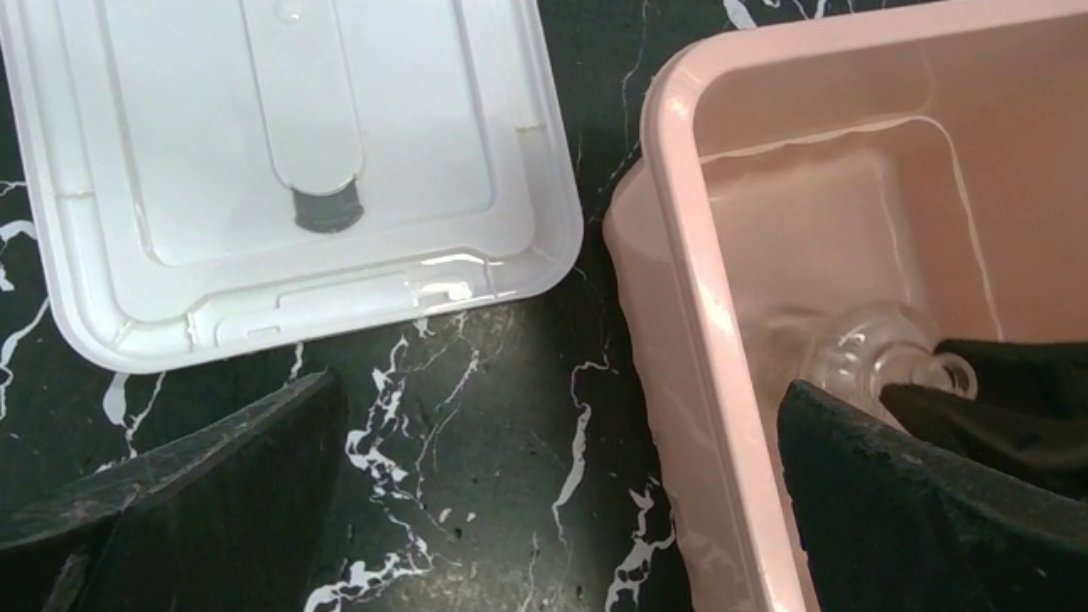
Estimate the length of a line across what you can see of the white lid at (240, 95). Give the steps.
Actual span ~ 22.2 cm
Opposite edges: (21, 139), (541, 35)
Apparent span = sqrt((541 - 21)**2 + (139 - 35)**2) = 530 px
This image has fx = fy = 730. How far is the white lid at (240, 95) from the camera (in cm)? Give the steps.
Depth = focal length * actual span / apparent span = 730 * 22.2 / 530 = 30.6 cm
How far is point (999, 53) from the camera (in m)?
0.261
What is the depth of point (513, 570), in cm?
33.2
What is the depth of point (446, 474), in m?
0.328
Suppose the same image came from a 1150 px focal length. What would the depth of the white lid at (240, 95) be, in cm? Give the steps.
Depth = focal length * actual span / apparent span = 1150 * 22.2 / 530 = 48.2 cm
